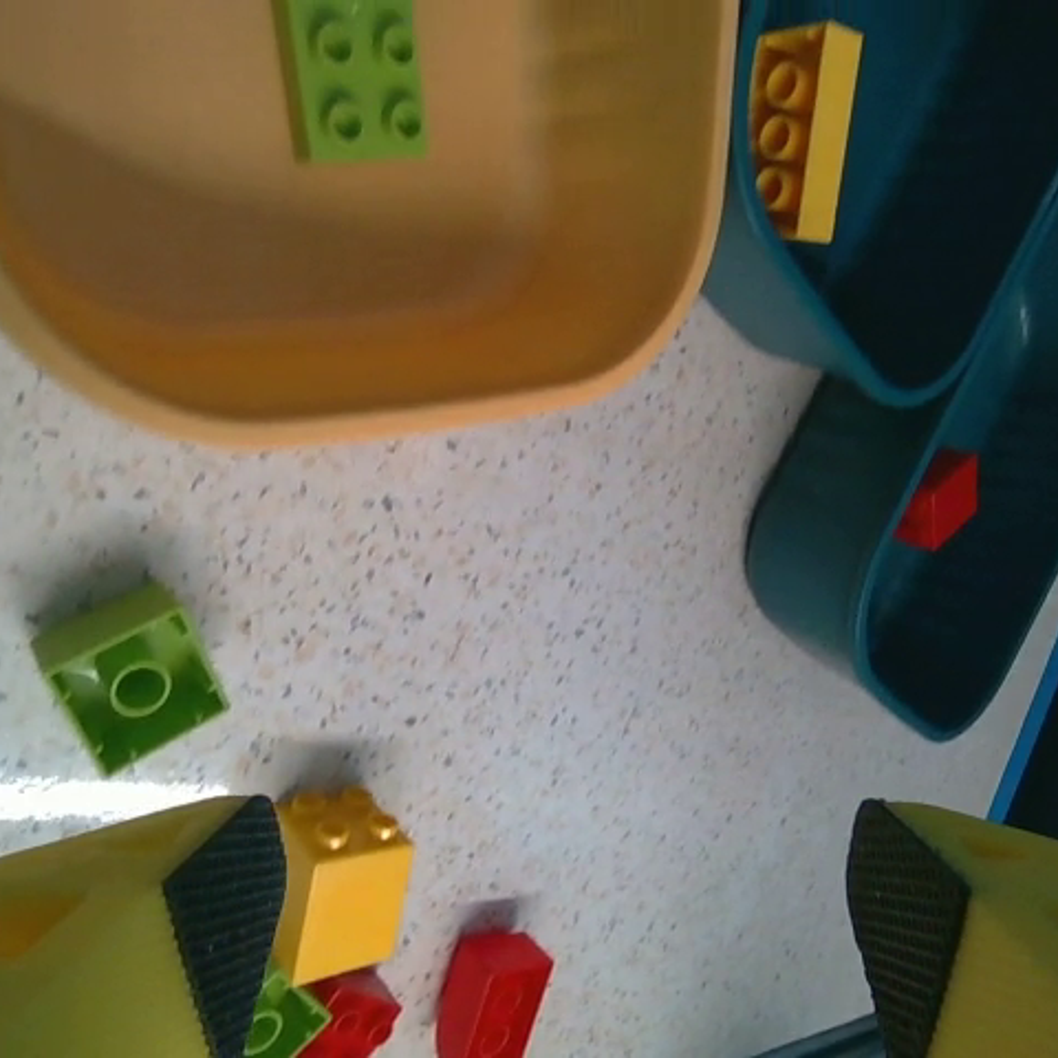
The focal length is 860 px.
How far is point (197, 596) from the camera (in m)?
0.22
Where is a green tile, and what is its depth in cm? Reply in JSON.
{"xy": [292, 1015], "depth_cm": 25.0}
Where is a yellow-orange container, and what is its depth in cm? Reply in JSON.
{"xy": [217, 287], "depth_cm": 20.1}
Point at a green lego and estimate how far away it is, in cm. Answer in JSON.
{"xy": [124, 666], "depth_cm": 19.4}
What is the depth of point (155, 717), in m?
0.20
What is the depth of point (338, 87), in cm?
19.8
